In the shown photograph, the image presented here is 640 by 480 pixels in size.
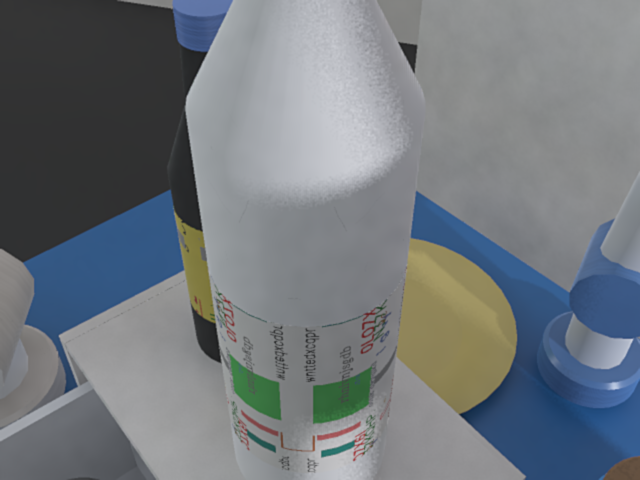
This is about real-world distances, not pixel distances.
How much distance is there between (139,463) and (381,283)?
358 millimetres

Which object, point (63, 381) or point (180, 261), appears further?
point (180, 261)

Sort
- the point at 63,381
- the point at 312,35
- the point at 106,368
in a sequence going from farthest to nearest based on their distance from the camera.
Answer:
the point at 63,381 > the point at 106,368 > the point at 312,35

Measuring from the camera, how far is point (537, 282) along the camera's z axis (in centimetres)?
75.1

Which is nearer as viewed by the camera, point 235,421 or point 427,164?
point 235,421

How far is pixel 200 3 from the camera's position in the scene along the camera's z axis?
33.2 centimetres

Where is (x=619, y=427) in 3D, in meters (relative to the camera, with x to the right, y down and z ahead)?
(0.254, 0.159, 0.630)

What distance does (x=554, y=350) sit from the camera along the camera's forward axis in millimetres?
645

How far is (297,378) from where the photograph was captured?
320 millimetres

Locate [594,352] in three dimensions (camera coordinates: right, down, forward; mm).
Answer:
(229, 94, 620)

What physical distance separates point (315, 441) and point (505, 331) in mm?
376

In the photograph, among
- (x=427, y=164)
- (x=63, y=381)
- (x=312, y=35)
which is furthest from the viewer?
(x=427, y=164)

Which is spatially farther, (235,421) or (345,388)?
(235,421)

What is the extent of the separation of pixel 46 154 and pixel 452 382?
2.101 meters

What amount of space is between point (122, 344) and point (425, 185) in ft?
2.523

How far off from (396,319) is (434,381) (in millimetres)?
343

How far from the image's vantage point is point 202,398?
0.454 meters

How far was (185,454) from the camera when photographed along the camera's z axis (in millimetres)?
427

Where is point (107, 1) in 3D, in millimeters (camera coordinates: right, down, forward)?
(-925, -1038, 3236)

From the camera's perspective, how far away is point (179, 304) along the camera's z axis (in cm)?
50.9

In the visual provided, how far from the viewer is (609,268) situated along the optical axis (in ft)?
1.820

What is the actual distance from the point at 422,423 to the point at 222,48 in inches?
10.91

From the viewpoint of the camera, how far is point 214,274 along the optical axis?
0.307 m
